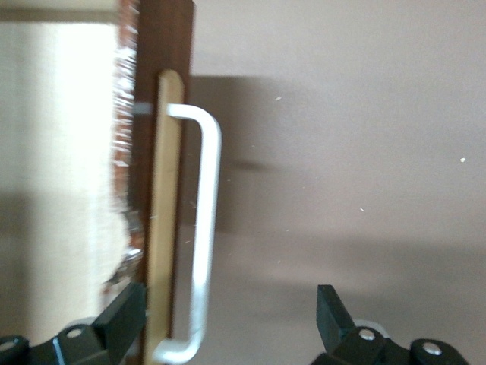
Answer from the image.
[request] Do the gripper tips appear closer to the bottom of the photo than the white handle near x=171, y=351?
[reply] no
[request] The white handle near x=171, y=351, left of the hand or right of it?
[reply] left
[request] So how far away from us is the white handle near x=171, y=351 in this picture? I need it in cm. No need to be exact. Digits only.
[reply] 18
